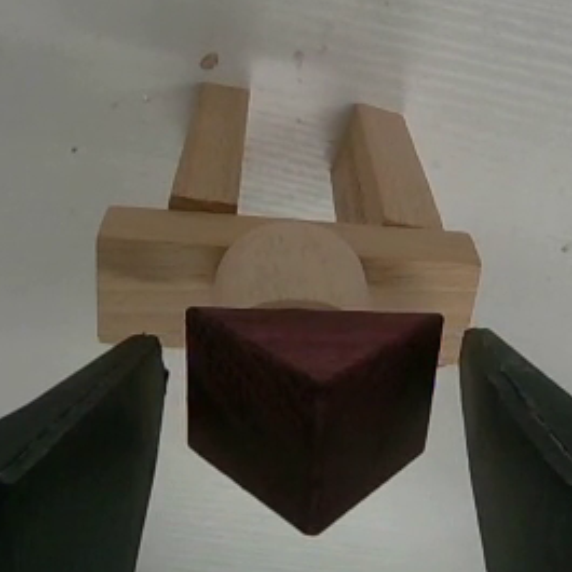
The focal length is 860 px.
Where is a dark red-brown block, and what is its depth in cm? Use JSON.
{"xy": [309, 400], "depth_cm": 12.3}
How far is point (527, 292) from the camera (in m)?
0.278
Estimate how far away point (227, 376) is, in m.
0.132
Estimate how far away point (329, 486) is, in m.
0.125
